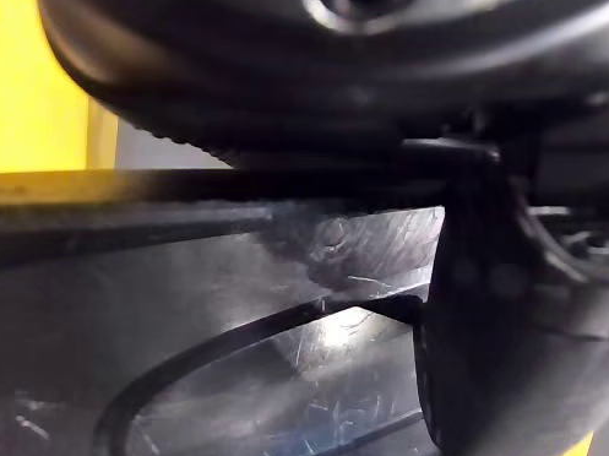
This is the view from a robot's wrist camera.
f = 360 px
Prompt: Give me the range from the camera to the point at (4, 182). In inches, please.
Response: 3.1 inches

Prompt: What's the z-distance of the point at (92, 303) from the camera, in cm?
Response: 6.5 centimeters

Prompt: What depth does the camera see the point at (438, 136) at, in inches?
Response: 2.4 inches

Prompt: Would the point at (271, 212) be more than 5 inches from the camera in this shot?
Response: no

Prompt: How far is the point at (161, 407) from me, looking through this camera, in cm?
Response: 7.7 centimeters

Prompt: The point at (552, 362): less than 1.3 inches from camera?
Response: no

